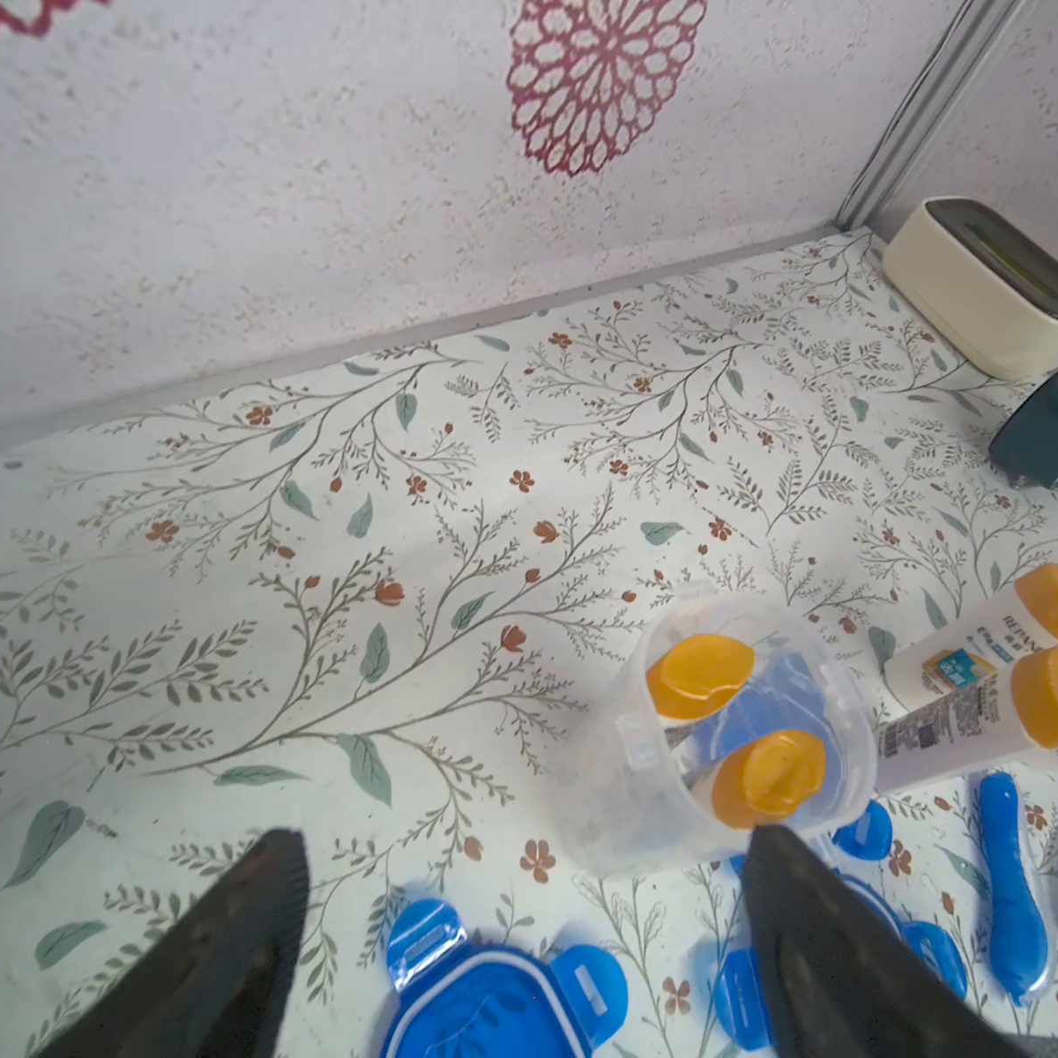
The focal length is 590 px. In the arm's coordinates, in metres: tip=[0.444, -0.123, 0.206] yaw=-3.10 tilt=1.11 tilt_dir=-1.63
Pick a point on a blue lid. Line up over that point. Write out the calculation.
Blue lid: pixel (486, 1001)
Spot straight below the gripper: (453, 934)
Offset right in the image ≈ 0.016 m
Offset up in the image ≈ -0.021 m
Image right, in the arm's axes = (cos(yaw), sin(yaw)) = (cos(-3.10), sin(-3.10)) = (-0.999, -0.042)
Image up, in the arm's axes = (-sin(yaw), cos(yaw)) = (0.042, -0.999)
Move = offset right × image right + offset up × image up = 0.016 × (-0.999, -0.042) + (-0.021) × (0.042, -0.999) = (-0.017, 0.020) m
Target = tip + move = (0.444, -0.123) + (-0.017, 0.020) = (0.427, -0.103) m
Length of the move = √((-0.017)² + 0.020²) = 0.026 m
Already lined up (within 0.02 m)? 0.026 ≥ 0.02, so no
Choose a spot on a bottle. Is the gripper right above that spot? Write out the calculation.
Bottle: pixel (1055, 607)
Spot straight below the gripper: (453, 934)
Offset right in the image ≈ 0.276 m
Offset up in the image ≈ 0.124 m
Image right, in the arm's axes = (cos(yaw), sin(yaw)) = (cos(-3.10), sin(-3.10)) = (-0.999, -0.042)
Image up, in the arm's axes = (-sin(yaw), cos(yaw)) = (0.042, -0.999)
Move = offset right × image right + offset up × image up = 0.276 × (-0.999, -0.042) + 0.124 × (0.042, -0.999) = (-0.271, -0.135) m
Target = tip + move = (0.444, -0.123) + (-0.271, -0.135) = (0.173, -0.258) m
Length of the move = √((-0.271)² + (-0.135)²) = 0.303 m
Lined up (within 0.02 m)? 0.303 ≥ 0.02, so no
